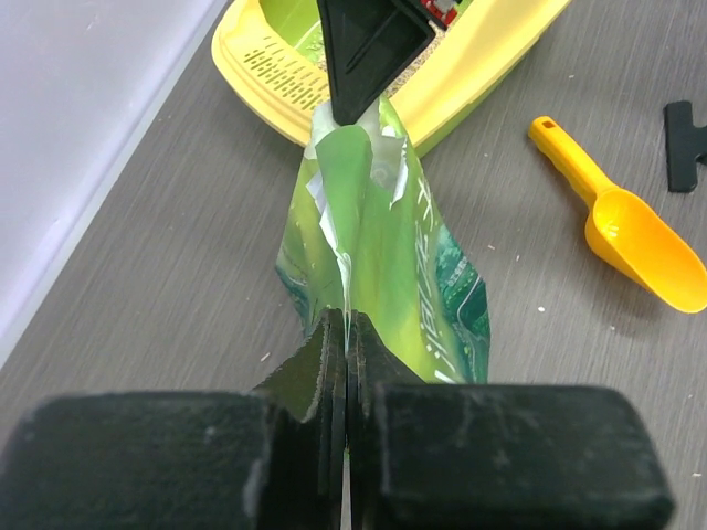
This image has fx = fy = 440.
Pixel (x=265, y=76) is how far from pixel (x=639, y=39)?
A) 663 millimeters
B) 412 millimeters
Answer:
B)
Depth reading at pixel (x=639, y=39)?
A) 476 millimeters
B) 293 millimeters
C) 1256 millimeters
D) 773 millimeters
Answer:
A)
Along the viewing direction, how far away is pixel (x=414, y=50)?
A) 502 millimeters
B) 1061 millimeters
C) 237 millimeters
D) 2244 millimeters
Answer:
C)
